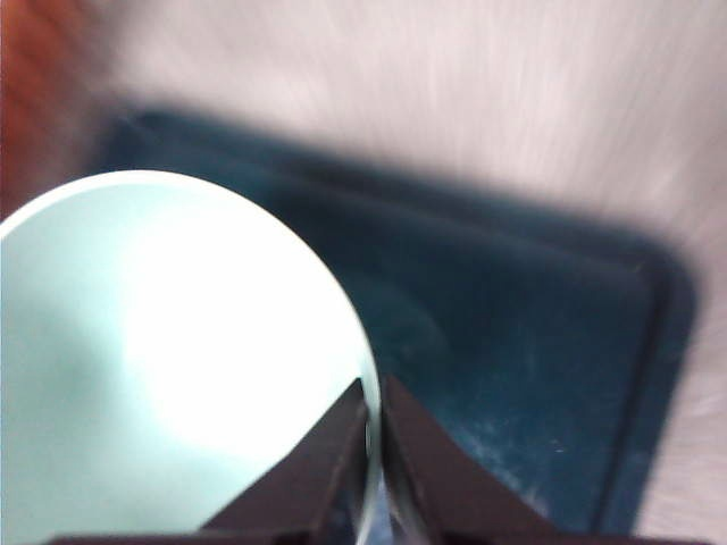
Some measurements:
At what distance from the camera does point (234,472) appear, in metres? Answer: 0.161 m
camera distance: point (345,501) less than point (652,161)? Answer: yes
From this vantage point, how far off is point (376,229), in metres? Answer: 0.216 m
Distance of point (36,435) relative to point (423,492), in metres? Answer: 0.130 m
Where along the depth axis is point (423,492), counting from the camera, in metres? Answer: 0.075 m
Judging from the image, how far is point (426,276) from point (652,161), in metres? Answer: 0.097 m
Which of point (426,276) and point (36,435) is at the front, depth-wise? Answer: point (36,435)
